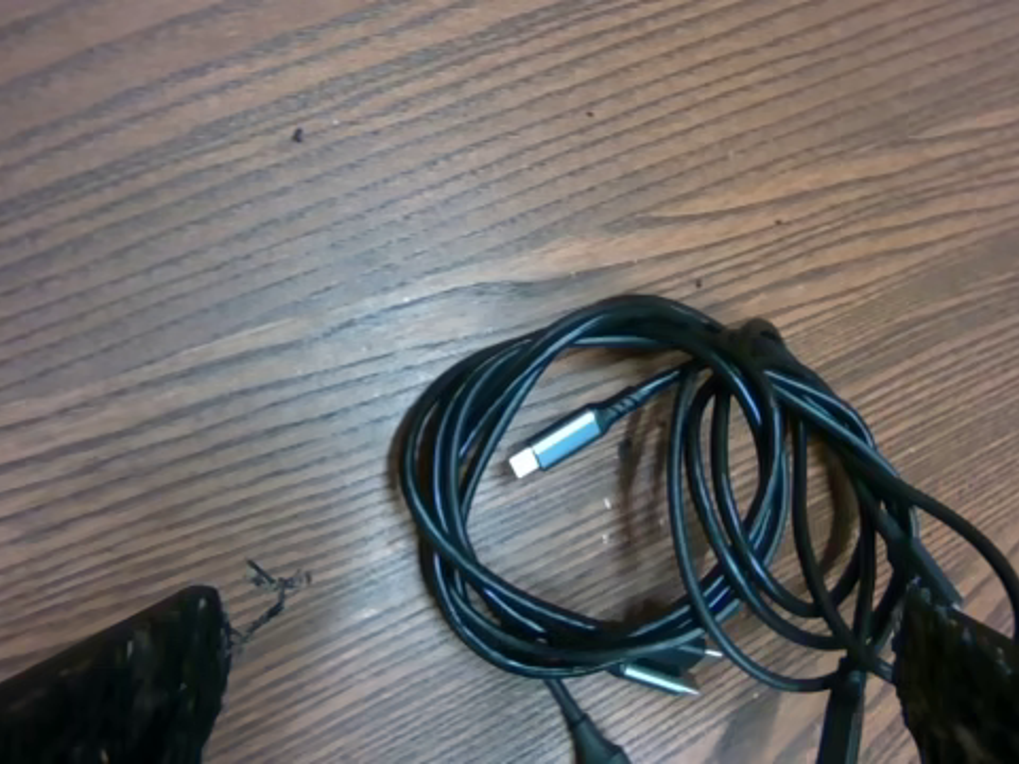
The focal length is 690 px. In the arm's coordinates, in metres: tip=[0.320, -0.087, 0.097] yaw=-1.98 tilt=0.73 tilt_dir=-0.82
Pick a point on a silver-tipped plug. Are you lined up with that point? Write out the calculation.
Silver-tipped plug: pixel (565, 442)
Where the gripper would land if it went straight down: (444, 576)
Error right in the image ≈ 0.032 m
Error up in the image ≈ 0.038 m
Image right, in the arm's axes = (cos(yaw), sin(yaw)) = (cos(-1.98), sin(-1.98)) = (-0.398, -0.917)
Image up, in the arm's axes = (-sin(yaw), cos(yaw)) = (0.917, -0.398)
Move = error right * image right + error up * image up = 0.032 * (-0.398, -0.917) + 0.038 * (0.917, -0.398) = (0.022, -0.044) m
New position = tip + move = (0.320, -0.087) + (0.022, -0.044) = (0.342, -0.131) m
Distance to move = sqrt(0.022^2 + (-0.044)^2) = 0.049 m
Lined up (within 0.02 m)? 0.049 >= 0.02, so no
